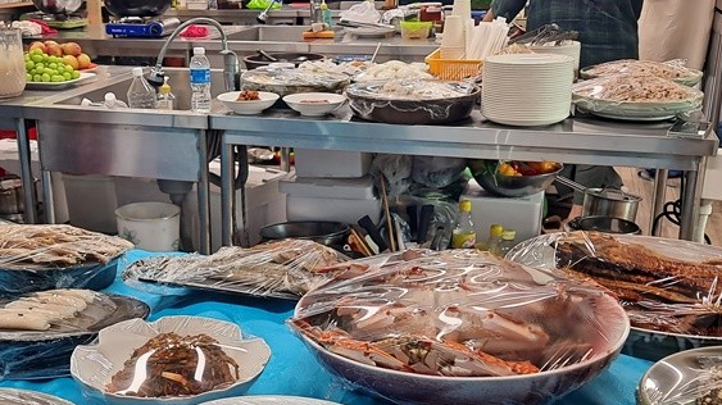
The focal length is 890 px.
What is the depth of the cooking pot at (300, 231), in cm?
251.5
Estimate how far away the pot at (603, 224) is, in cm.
314.6
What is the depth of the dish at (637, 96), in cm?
245.8
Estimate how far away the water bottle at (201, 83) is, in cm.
250.1
